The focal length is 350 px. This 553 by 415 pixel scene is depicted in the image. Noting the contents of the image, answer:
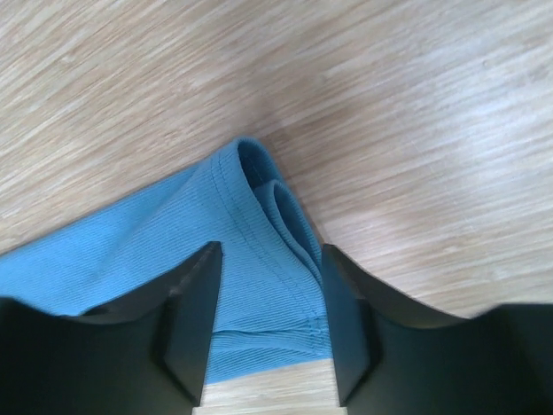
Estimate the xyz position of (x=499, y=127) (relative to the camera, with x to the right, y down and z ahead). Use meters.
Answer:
(0.091, -0.033, 0.140)

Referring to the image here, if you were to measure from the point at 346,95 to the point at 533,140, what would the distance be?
0.256 feet

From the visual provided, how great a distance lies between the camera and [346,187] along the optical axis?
6.50 inches

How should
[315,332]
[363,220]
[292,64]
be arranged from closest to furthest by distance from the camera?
[292,64] < [363,220] < [315,332]

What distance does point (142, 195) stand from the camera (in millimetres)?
189

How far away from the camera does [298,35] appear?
143 mm

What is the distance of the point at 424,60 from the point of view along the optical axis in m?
0.137

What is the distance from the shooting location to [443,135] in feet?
0.480

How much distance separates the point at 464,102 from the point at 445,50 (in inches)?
0.87

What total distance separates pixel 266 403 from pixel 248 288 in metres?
0.112

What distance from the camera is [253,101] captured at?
15.8cm

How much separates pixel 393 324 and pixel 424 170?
0.361 ft

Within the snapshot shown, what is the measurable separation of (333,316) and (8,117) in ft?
0.671

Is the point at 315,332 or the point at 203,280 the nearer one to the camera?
the point at 203,280

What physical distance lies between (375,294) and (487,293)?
11.6cm

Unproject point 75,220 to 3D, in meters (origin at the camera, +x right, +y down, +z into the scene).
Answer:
(-0.123, 0.008, 0.212)

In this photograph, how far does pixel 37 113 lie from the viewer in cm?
18.6

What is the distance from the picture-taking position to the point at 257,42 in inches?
5.81

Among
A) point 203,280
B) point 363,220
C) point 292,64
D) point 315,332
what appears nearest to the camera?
point 203,280

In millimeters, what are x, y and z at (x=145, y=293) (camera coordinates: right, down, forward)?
(-33, 22, 87)

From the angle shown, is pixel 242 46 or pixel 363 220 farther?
pixel 363 220

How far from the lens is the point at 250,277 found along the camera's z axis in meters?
0.178

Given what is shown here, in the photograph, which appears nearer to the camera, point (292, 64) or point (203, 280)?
point (203, 280)
